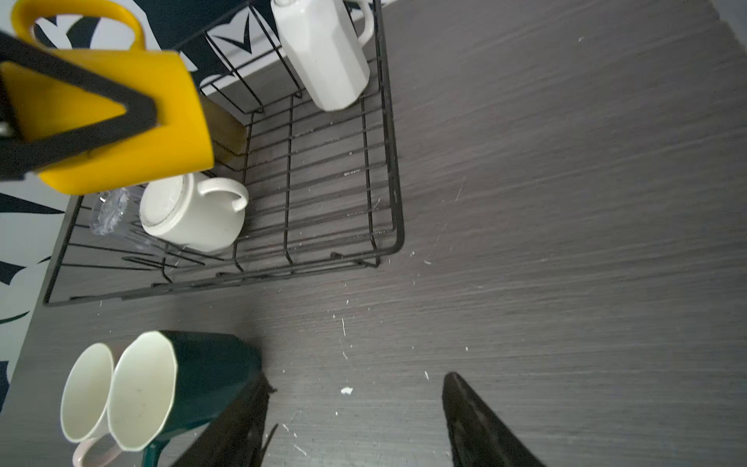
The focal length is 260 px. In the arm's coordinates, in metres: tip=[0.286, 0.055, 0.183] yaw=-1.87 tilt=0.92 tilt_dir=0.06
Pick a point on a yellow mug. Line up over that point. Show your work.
Yellow mug: at (169, 133)
Going straight down, the gripper lands at: (433, 360)
Gap right in the image ≈ -0.126 m
Gap up in the image ≈ 0.136 m
Image right, in the arm's axes = (cos(yaw), sin(yaw)) = (cos(-1.87), sin(-1.87)) = (-0.295, -0.956)
Image up, in the arm's axes = (-sin(yaw), cos(yaw)) = (0.956, -0.295)
Move = gap right × image right + gap up × image up = -0.126 × (-0.295, -0.956) + 0.136 × (0.956, -0.295) = (0.167, 0.080) m
Goal = tip + move = (0.286, 0.055) + (0.167, 0.080) = (0.453, 0.135) m
Distance to move = √(0.167² + 0.080²) = 0.185 m
Lined up before moving (within 0.02 m)? 0.185 ≥ 0.02, so no
